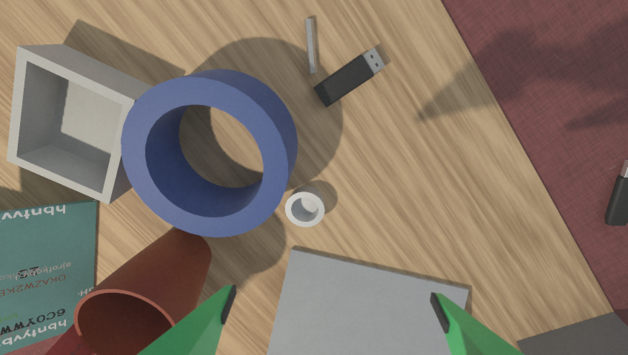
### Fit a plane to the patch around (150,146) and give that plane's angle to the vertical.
0°

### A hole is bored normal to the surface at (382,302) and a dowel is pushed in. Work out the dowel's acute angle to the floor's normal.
23°

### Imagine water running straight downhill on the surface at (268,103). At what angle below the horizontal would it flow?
90°

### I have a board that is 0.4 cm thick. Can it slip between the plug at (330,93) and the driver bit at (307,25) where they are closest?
Yes

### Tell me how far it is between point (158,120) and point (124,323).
15.8 cm

